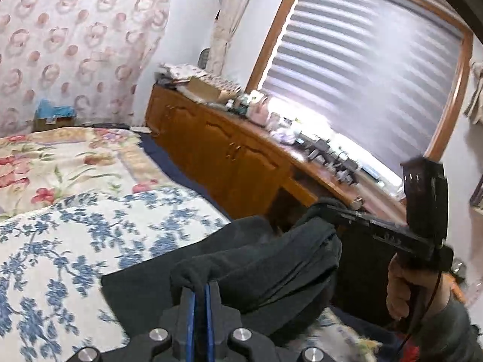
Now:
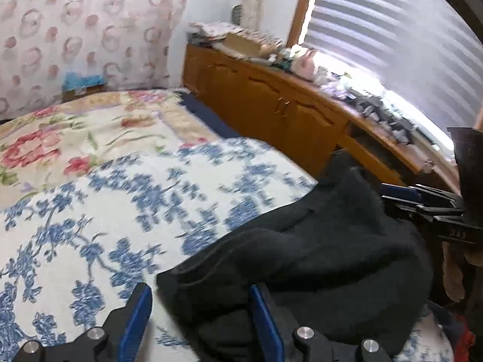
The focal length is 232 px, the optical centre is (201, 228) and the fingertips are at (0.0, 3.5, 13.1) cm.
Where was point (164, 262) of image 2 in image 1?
[107, 272]
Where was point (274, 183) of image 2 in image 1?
[193, 223]
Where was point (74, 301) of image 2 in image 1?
[49, 291]
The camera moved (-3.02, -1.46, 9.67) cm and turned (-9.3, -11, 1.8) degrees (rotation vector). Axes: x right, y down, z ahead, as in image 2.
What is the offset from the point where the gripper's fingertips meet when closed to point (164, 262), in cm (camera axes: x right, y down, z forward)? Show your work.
Match in image 1: (107, 272)
Lens distortion: too large to triangulate
Estimated depth ≈ 16.6 cm
Right of the camera = (x − centre x) × depth ÷ focal length = (164 − 201) × 16.6 ÷ 232 = -2.6 cm
Down from the camera = (y − centre y) × depth ÷ focal length = (262 − 228) × 16.6 ÷ 232 = 2.4 cm
From the fingertips = (right, down, depth) − fingertips = (-2.6, 2.4, 16.6) − (0.0, 3.5, 13.1) = (-2.6, -1.1, 3.5) cm
Would the fingertips close on that exact spot? no
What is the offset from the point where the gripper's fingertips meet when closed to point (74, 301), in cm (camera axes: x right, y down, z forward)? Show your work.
Match in image 1: (49, 291)
Lens distortion: too large to triangulate
Estimated depth ≈ 13.4 cm
Right of the camera ≈ -8.6 cm
Down from the camera ≈ 5.0 cm
From the fingertips = (right, down, depth) − fingertips = (-8.6, 5.0, 13.4) − (0.0, 3.5, 13.1) = (-8.6, 1.5, 0.3) cm
Would the fingertips close on that exact spot? no
